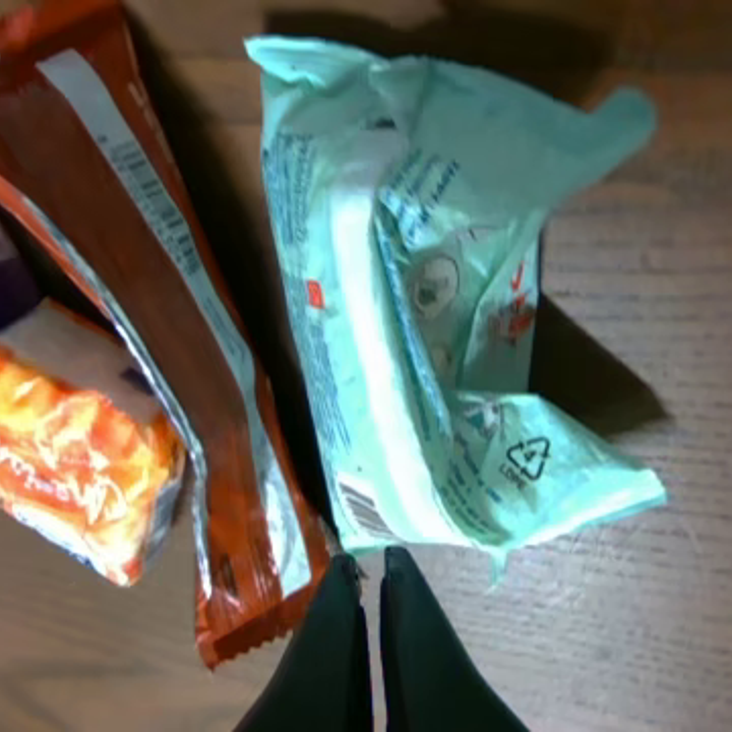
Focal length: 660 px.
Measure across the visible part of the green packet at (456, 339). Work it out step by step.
Real size ≈ 8.6 cm
Edges: (450, 65), (462, 544)
Apparent size = sqrt((462 - 450)^2 + (544 - 65)^2) = 479 px
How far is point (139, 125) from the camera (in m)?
0.145
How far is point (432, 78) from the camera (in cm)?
11.5
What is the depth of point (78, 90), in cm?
13.9
